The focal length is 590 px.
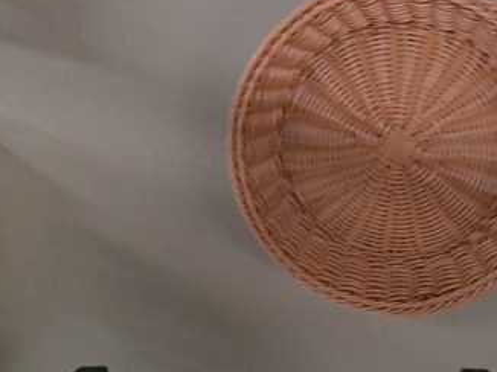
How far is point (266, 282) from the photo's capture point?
610 millimetres

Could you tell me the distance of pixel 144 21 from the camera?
22.75 inches

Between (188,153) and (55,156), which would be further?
(55,156)

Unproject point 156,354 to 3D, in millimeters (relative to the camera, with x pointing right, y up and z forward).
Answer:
(-99, -185, 666)

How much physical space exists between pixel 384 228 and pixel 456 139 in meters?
0.11

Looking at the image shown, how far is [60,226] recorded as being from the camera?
0.66m

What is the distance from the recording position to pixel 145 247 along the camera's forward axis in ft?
2.09

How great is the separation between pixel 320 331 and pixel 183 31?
327 millimetres

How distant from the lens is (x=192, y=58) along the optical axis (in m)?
0.57

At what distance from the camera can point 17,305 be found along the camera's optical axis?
0.70 metres

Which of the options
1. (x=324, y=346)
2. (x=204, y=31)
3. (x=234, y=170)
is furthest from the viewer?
(x=324, y=346)

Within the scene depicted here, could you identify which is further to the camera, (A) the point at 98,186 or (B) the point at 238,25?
(A) the point at 98,186

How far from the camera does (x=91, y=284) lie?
66.6 cm

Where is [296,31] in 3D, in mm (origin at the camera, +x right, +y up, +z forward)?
(41, 128, 490)

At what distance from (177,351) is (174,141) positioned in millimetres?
232

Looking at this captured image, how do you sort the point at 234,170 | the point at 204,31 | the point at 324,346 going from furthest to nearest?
the point at 324,346 → the point at 204,31 → the point at 234,170

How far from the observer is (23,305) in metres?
0.70

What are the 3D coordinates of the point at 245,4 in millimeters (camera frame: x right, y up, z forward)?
(-1, 166, 546)

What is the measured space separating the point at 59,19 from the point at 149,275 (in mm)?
271

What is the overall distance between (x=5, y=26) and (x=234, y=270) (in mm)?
330

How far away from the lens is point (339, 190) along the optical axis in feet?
1.80

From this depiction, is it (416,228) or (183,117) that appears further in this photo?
(183,117)

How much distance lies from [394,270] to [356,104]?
0.16 m
